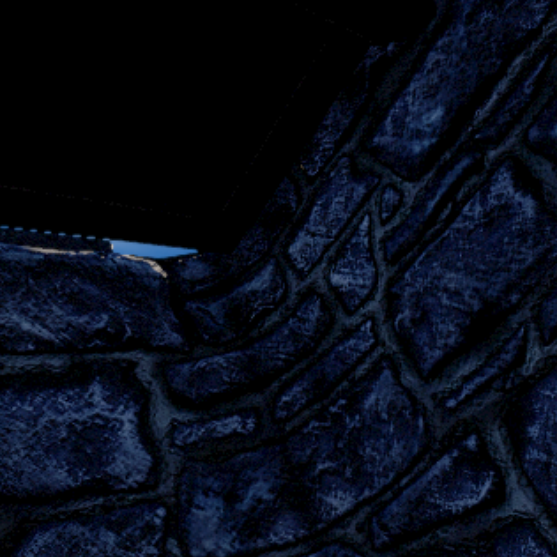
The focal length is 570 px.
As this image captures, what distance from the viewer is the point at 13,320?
2.66 meters

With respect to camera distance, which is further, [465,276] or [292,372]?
[292,372]

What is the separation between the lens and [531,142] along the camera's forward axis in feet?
6.35

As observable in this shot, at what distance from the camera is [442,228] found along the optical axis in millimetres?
2236

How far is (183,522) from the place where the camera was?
243 cm

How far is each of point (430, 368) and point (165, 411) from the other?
124 centimetres

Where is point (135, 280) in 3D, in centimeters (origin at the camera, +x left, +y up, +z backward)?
(77, 1, -320)

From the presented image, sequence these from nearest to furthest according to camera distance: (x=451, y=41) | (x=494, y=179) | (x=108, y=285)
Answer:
1. (x=494, y=179)
2. (x=451, y=41)
3. (x=108, y=285)

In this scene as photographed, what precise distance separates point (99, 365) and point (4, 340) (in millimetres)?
412

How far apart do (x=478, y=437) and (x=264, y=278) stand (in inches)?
59.0

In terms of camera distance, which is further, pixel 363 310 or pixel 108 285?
pixel 108 285

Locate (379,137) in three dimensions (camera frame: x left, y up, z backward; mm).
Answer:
(-477, 670, -2567)

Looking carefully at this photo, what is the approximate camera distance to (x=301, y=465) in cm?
269

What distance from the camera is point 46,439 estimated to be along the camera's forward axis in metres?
2.39

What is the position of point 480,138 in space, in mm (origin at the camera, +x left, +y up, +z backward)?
(-792, 550, -2113)

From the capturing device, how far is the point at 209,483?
8.55ft

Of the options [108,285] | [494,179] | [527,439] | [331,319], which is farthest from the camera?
[108,285]

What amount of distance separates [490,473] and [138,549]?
4.34ft

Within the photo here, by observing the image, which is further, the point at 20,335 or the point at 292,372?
the point at 292,372

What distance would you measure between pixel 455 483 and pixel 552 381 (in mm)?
558

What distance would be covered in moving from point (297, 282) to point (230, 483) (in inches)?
39.1

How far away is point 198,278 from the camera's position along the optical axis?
3.36 meters

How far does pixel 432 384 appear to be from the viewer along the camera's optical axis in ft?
7.34
